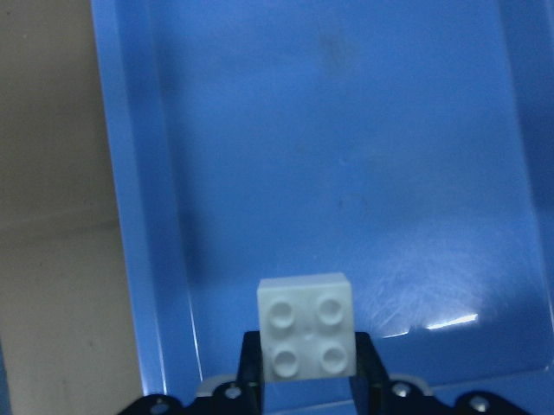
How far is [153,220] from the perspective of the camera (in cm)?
23.3

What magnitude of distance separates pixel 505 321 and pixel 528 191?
8.0 centimetres

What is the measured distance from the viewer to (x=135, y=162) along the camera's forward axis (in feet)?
0.728

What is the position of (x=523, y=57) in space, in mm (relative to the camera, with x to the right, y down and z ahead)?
(143, -88, 235)

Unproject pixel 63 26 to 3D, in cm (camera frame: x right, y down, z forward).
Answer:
(-13.4, -11.2, 24.6)

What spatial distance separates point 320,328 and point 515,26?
8.64 inches

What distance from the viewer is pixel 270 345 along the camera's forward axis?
0.135 m

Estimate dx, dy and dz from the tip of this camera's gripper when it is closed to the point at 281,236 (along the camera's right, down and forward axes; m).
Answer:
(-0.011, -0.041, 0.081)

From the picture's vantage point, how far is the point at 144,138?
9.24 inches

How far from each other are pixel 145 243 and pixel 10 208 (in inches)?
3.76

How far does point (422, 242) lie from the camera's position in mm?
241

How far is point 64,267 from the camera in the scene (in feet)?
0.797

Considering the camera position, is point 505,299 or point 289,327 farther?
point 505,299

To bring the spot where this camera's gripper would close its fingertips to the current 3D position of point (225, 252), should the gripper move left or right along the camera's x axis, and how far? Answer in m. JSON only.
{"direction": "left", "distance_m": 0.045}

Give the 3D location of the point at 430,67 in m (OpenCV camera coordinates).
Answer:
(0.091, -0.085, 0.244)

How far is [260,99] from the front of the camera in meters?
0.243

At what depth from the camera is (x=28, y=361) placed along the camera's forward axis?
0.242 m

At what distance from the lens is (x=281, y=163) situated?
24.3 cm

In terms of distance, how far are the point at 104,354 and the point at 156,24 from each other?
8.00 inches

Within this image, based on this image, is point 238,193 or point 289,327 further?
point 238,193

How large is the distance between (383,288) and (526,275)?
0.088 m

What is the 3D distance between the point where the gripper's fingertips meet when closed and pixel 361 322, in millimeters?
88

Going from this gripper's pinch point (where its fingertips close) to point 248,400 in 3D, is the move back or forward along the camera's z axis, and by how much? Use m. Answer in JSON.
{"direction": "back", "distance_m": 0.052}

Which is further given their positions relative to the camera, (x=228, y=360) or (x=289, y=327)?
(x=228, y=360)

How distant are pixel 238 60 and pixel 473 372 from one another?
0.774 feet
